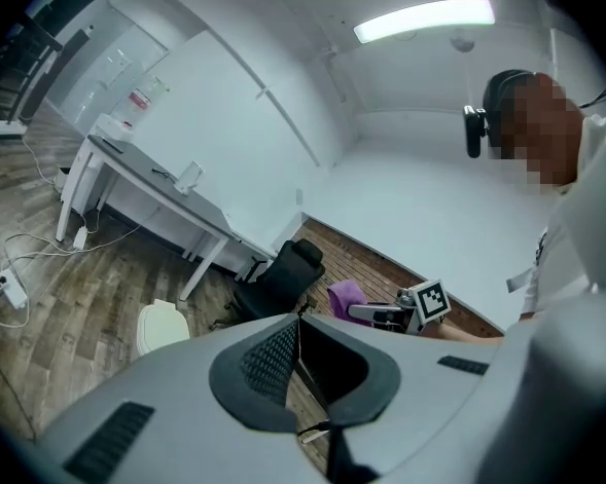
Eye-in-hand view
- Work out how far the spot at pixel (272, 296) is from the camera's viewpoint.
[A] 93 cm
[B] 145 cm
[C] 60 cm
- B
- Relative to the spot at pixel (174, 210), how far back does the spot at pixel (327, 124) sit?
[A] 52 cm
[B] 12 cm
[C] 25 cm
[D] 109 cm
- D
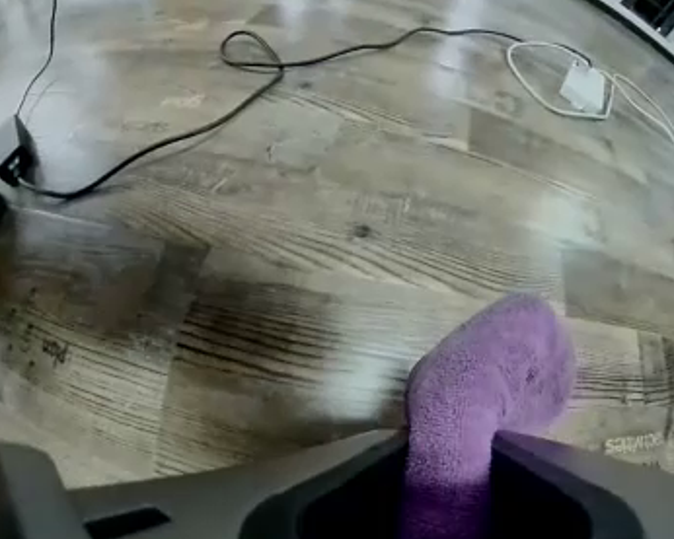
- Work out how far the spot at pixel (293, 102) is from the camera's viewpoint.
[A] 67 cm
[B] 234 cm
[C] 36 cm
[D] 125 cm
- C
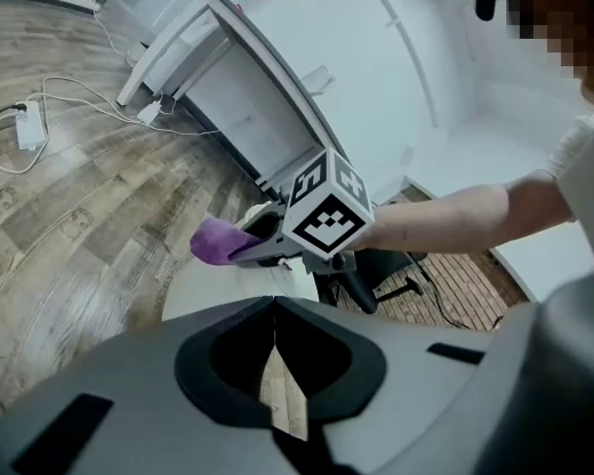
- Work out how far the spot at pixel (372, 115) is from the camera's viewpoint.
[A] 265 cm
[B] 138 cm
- B
